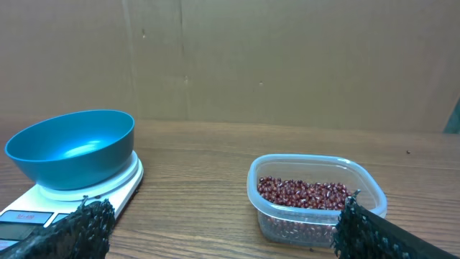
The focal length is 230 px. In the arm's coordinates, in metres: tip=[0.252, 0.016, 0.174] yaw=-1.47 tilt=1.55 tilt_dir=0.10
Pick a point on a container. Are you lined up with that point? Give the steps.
Container: pixel (296, 226)
Where the gripper would land if it went straight down: below the image
Gap right in the image ~ 0.077 m
Gap up in the image ~ 0.118 m
Image right, in the arm's axes = (cos(yaw), sin(yaw)) = (cos(-1.47), sin(-1.47)) = (0.101, -0.995)
Image up, in the arm's axes = (-sin(yaw), cos(yaw)) = (0.995, 0.101)
Move = gap right * image right + gap up * image up = 0.077 * (0.101, -0.995) + 0.118 * (0.995, 0.101) = (0.125, -0.065) m
New position = tip + move = (0.252, 0.016) + (0.125, -0.065) = (0.377, -0.049) m
Distance to move = sqrt(0.125**2 + (-0.065)**2) = 0.141 m
Lined up (within 0.02 m)? 0.141 >= 0.02, so no
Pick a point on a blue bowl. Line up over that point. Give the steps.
Blue bowl: pixel (75, 162)
Where the gripper would land if it went straight down: below the image
Gap right in the image ~ -0.192 m
Gap up in the image ~ 0.172 m
Image right, in the arm's axes = (cos(yaw), sin(yaw)) = (cos(-1.47), sin(-1.47)) = (0.101, -0.995)
Image up, in the arm's axes = (-sin(yaw), cos(yaw)) = (0.995, 0.101)
Move = gap right * image right + gap up * image up = -0.192 * (0.101, -0.995) + 0.172 * (0.995, 0.101) = (0.152, 0.208) m
New position = tip + move = (0.252, 0.016) + (0.152, 0.208) = (0.404, 0.224) m
Distance to move = sqrt(0.152**2 + 0.208**2) = 0.258 m
Lined up already (within 0.02 m)? 0.258 >= 0.02, so no
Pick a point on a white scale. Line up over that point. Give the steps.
White scale: pixel (45, 204)
Where the gripper would land if it went straight down: below the image
Gap right in the image ~ -0.252 m
Gap up in the image ~ 0.170 m
Image right, in the arm's axes = (cos(yaw), sin(yaw)) = (cos(-1.47), sin(-1.47)) = (0.101, -0.995)
Image up, in the arm's axes = (-sin(yaw), cos(yaw)) = (0.995, 0.101)
Move = gap right * image right + gap up * image up = -0.252 * (0.101, -0.995) + 0.170 * (0.995, 0.101) = (0.144, 0.268) m
New position = tip + move = (0.252, 0.016) + (0.144, 0.268) = (0.396, 0.284) m
Distance to move = sqrt(0.144**2 + 0.268**2) = 0.304 m
Lined up already (within 0.02 m)? 0.304 >= 0.02, so no
